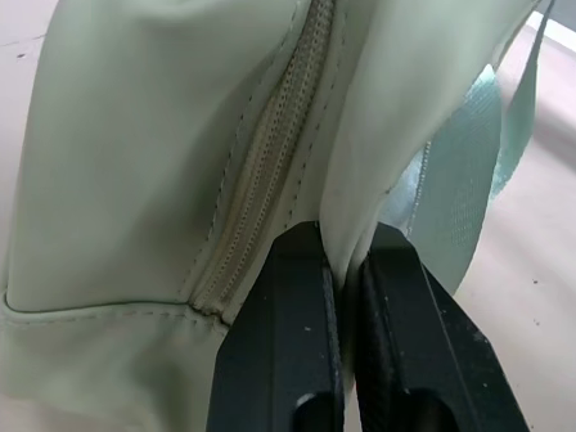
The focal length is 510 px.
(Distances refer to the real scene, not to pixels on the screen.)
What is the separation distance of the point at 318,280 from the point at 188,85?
4.5 centimetres

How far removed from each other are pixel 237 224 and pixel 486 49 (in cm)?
5.7

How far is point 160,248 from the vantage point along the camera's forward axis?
0.11 meters

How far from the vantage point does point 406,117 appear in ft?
0.24

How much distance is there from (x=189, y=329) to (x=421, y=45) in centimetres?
7.8

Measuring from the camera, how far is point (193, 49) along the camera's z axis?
0.286 feet

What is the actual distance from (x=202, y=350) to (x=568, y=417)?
0.583 feet

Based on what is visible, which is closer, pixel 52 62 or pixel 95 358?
pixel 52 62

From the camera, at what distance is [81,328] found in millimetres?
114

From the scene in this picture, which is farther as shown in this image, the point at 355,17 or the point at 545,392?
the point at 545,392

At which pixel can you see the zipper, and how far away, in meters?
[280,124], 0.096 meters

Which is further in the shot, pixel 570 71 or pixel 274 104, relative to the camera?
pixel 570 71

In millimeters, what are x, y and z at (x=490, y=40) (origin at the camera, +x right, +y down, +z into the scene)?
(32, -28, 79)

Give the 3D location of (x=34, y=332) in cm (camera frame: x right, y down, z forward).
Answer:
(-5.9, 2.7, 11.7)

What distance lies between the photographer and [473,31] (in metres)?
0.08

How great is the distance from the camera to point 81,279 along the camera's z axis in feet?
0.35

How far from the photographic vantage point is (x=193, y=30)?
0.09m

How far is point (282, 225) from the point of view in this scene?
0.334 feet
